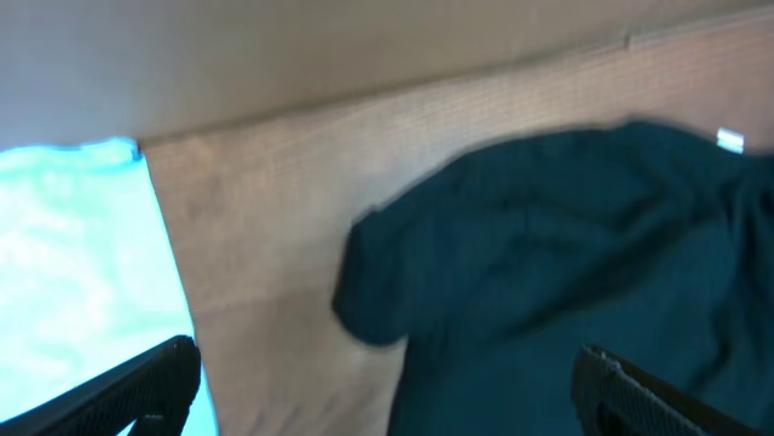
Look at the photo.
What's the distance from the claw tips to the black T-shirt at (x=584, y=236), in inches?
11.8
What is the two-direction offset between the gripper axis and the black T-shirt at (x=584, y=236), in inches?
right by 6.7, then down by 3.6
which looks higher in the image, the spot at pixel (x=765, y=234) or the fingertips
the spot at pixel (x=765, y=234)
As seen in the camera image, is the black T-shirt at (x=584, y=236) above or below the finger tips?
above
